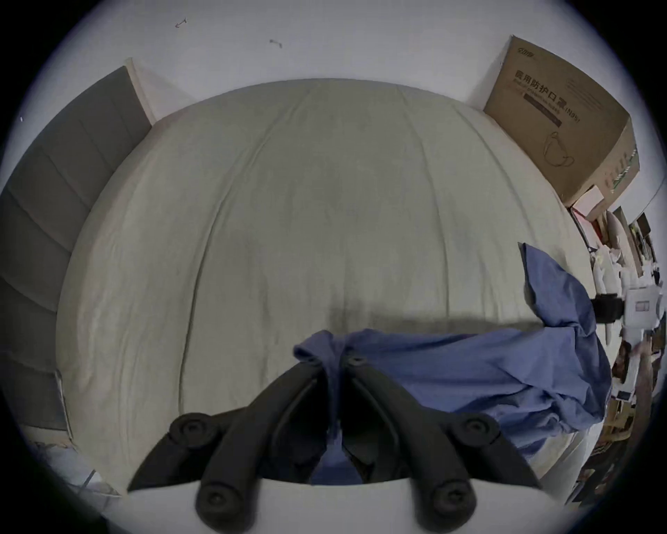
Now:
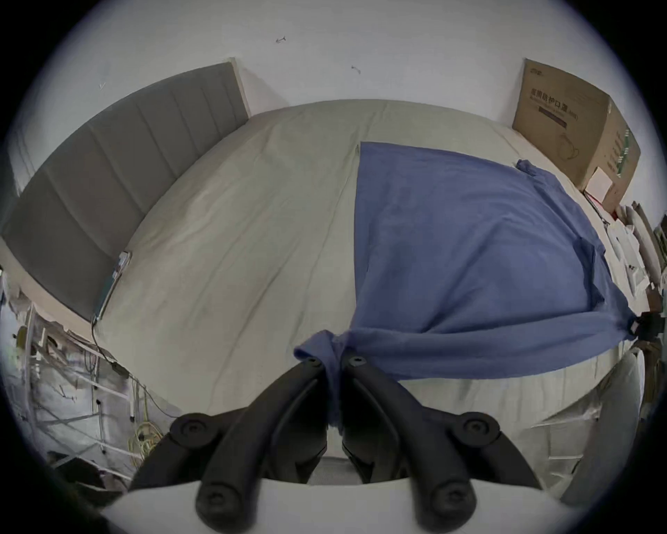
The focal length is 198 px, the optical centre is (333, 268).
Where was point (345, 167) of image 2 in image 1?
[183, 297]
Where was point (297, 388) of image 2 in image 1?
on the gripper
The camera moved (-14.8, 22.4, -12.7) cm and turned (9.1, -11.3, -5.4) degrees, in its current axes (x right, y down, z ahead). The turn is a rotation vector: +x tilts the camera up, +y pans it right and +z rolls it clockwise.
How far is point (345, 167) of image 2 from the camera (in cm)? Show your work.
In image 1: (183, 297)
Lens distortion: too large to triangulate
Depth by eye: about 32.0 cm
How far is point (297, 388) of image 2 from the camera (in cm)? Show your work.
In image 1: it moves with the camera, so can't triangulate
Depth by eye: about 7.1 cm
